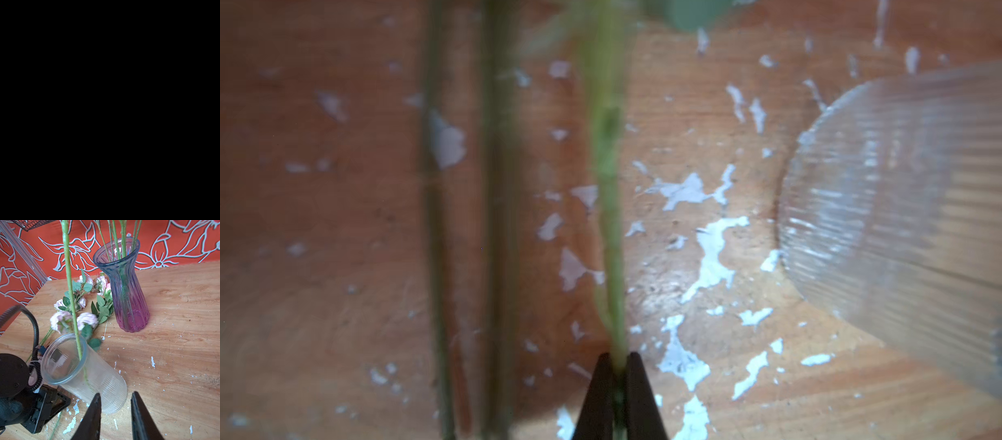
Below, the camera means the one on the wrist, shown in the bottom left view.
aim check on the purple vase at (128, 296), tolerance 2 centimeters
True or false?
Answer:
false
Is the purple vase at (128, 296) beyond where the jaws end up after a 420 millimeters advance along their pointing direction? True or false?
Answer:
false
